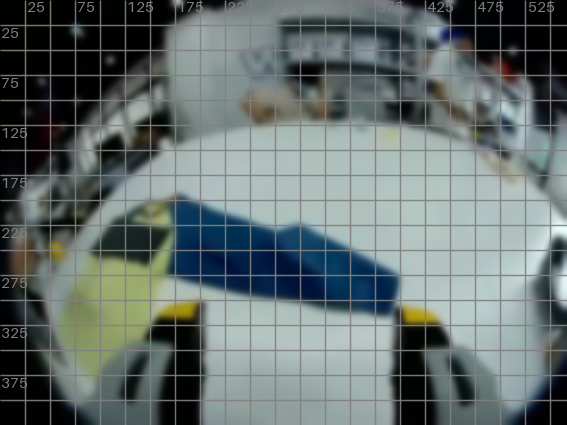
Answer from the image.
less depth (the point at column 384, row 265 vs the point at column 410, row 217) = The point at column 384, row 265
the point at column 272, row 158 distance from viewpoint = 493 millimetres
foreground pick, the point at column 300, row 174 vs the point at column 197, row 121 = The point at column 300, row 174
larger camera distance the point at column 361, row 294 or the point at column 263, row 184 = The point at column 263, row 184
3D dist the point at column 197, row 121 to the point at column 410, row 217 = 2759 millimetres
